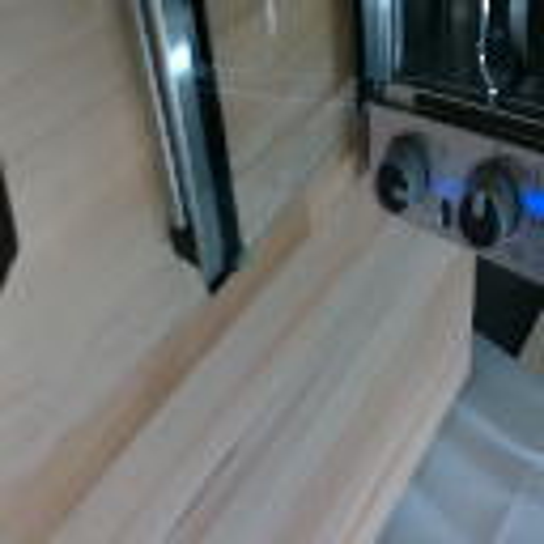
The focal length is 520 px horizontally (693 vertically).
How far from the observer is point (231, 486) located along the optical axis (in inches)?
16.13

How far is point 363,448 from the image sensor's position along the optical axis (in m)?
0.572

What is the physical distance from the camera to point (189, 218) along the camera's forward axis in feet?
0.960

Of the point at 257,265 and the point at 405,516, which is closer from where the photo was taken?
the point at 257,265

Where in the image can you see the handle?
[184, 142]

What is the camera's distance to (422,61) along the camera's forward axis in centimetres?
39.3

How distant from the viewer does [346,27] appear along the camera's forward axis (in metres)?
0.376

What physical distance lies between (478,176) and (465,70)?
67 millimetres

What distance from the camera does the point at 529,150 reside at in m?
0.323

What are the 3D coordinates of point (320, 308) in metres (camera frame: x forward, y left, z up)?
(0.446, -0.041, -0.024)

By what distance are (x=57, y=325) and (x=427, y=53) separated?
0.976ft

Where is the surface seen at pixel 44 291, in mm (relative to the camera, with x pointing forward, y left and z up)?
(259, 112, -8)

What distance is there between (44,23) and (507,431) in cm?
71.0

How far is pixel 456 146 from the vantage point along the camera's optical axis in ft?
1.170

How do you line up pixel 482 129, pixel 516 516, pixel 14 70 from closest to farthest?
pixel 14 70 → pixel 482 129 → pixel 516 516

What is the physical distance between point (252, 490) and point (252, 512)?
0.67 inches

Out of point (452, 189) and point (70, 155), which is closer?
point (70, 155)

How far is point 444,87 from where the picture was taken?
36.7 centimetres
